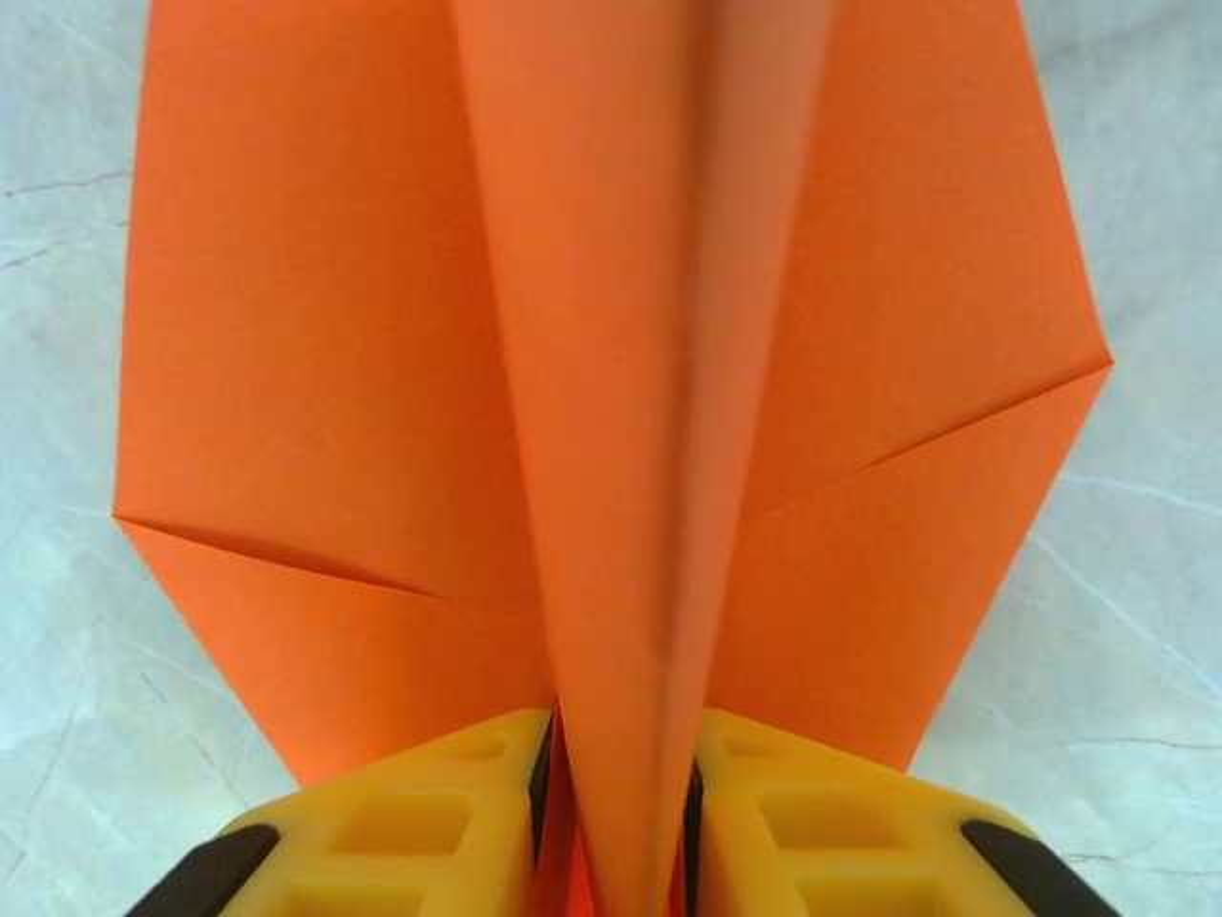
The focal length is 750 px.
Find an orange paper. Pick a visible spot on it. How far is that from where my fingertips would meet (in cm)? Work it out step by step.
Where the fingertips would meet: pixel (614, 744), depth ≈ 9.3 cm
Orange paper: pixel (631, 362), depth ≈ 7.7 cm
Ahead = object depth − fingertip depth = 7.7 − 9.3 = -1.6 cm
Right of the fingertips ≈ 0.1 cm
Down from the fingertips ≈ -4.5 cm
Straight-line distance = √(ahead² + right² + down²) = √((-1.6)² + 0.1² + (-4.5)²) = 4.8 cm
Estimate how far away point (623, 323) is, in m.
0.08
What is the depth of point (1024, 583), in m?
0.09
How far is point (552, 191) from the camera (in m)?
0.07
